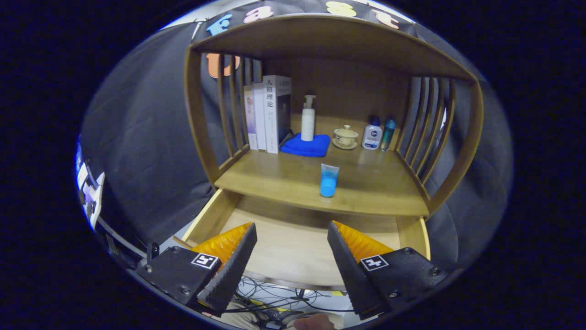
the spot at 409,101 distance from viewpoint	33.5 centimetres
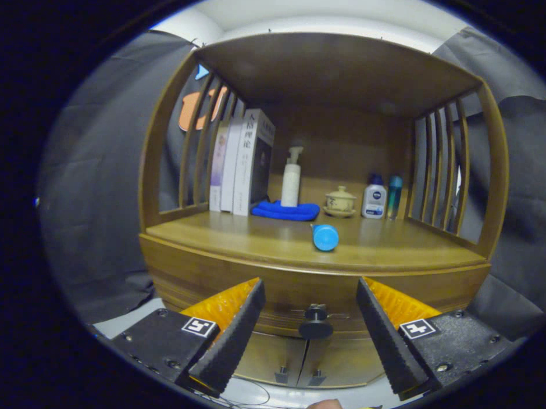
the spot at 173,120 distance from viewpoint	83.8 centimetres
